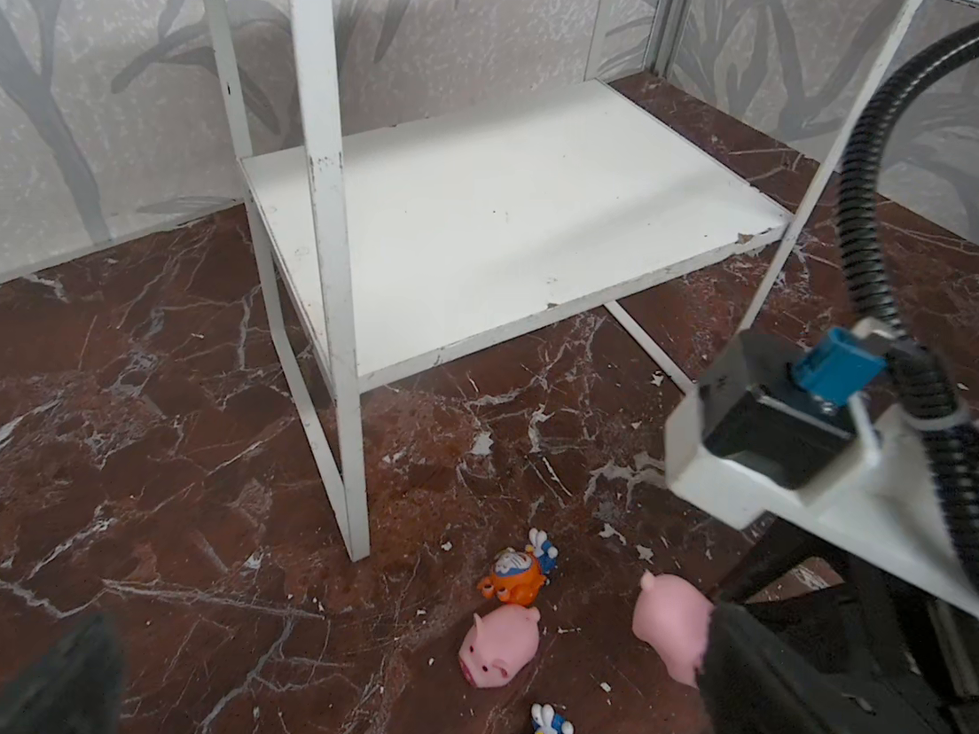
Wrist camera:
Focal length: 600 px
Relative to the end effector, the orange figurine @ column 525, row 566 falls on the right.
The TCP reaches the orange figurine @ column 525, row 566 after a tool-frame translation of 69 millimeters to the right, 199 millimeters down and 188 millimeters forward.
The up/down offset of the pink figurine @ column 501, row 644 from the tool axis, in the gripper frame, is 213 millimeters down.
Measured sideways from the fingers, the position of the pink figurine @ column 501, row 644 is 51 millimeters to the right.
